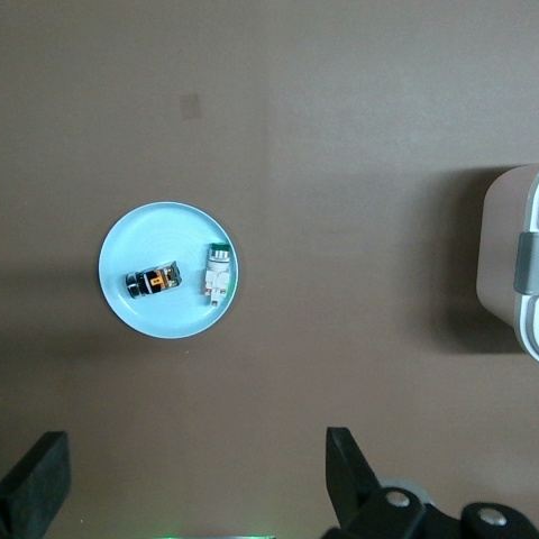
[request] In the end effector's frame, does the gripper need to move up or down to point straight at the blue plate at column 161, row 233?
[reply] up
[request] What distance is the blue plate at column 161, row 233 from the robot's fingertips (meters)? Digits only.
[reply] 0.443
